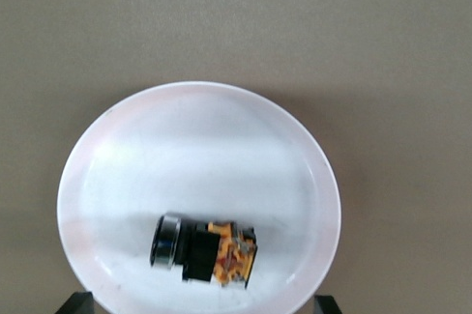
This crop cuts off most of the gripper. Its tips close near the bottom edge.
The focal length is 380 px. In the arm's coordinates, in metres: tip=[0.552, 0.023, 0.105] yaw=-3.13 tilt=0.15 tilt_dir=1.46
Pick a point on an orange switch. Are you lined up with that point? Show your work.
Orange switch: at (205, 252)
Where the gripper would land: (216, 222)
Offset right in the picture ≈ -0.006 m
Offset up in the picture ≈ -0.014 m
Picture right, in the arm's axes = (cos(yaw), sin(yaw)) = (cos(-3.13), sin(-3.13)) = (-1.000, -0.012)
Picture up, in the arm's axes = (-sin(yaw), cos(yaw)) = (0.012, -1.000)
Move = offset right × picture right + offset up × picture up = -0.006 × (-1.000, -0.012) + (-0.014) × (0.012, -1.000) = (0.006, 0.014) m
Goal = tip + move = (0.552, 0.023) + (0.006, 0.014) = (0.558, 0.037) m
Length of the move = √(0.006² + 0.014²) = 0.015 m
Lined up (within 0.02 m)? 0.015 < 0.02, so yes
